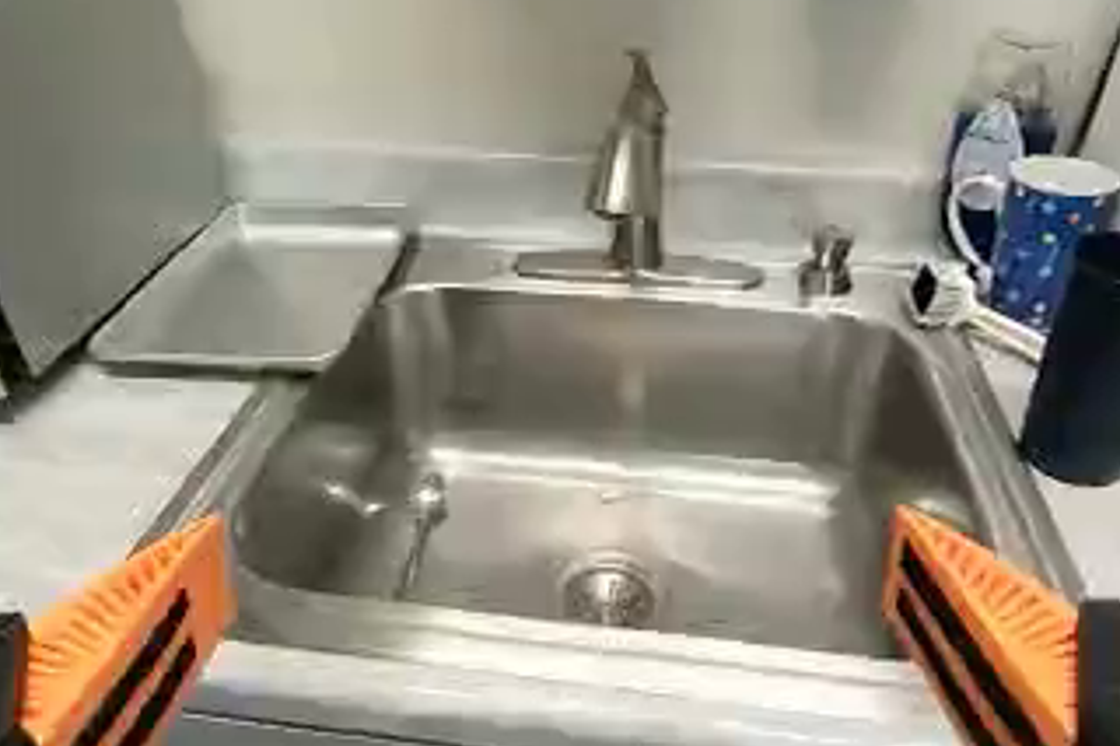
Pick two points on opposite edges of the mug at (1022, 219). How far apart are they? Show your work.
Actual size ~ 12.7 cm
Endpoints: (987, 290), (1053, 158)
Size in pixels = sqrt((1053 - 987)**2 + (290 - 158)**2) = 148 px
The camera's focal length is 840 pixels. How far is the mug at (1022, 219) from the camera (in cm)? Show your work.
Depth = focal length * actual size / size in pixels = 840 * 12.7 / 148 = 72.1 cm
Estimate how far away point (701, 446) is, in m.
0.91
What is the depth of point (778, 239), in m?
0.93
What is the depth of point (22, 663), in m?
0.12
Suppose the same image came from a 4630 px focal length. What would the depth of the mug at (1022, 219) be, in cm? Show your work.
Depth = focal length * actual size / size in pixels = 4630 * 12.7 / 148 = 397.3 cm
